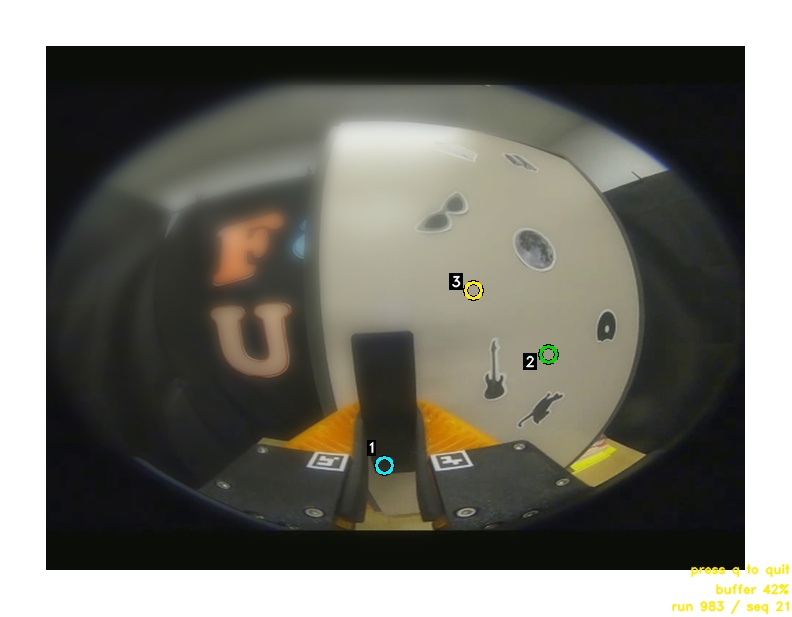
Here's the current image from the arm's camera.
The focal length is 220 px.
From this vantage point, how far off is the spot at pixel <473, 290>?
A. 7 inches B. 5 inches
A
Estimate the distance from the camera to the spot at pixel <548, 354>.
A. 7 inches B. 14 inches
A
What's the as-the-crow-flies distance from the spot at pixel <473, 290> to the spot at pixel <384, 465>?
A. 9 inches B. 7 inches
B
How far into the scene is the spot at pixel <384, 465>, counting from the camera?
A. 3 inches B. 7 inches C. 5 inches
C
